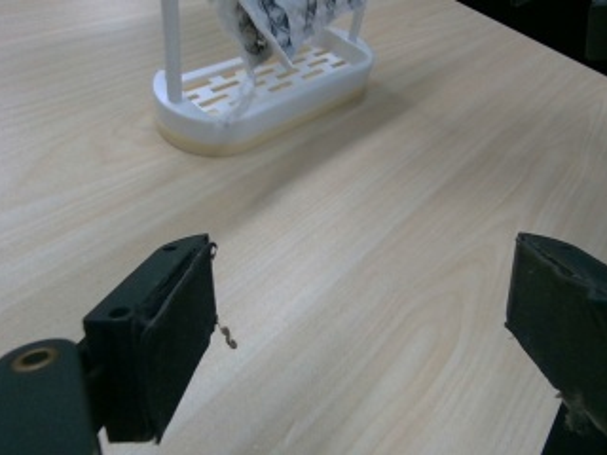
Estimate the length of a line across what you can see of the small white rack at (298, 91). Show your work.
Physical span ≈ 14.2 cm
Opposite edges: (154, 76), (364, 84)
Span in the image = √((364 - 154)² + (84 - 76)²) = 210 px
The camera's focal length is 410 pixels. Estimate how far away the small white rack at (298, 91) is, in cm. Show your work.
Depth = focal length × physical span / span in the image = 410 × 14.2 / 210 = 27.7 cm
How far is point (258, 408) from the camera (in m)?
0.153
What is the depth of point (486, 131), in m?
0.317
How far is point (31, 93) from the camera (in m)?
0.236
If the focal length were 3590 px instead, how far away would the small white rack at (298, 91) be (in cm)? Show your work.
Depth = focal length × physical span / span in the image = 3590 × 14.2 / 210 = 242.8 cm
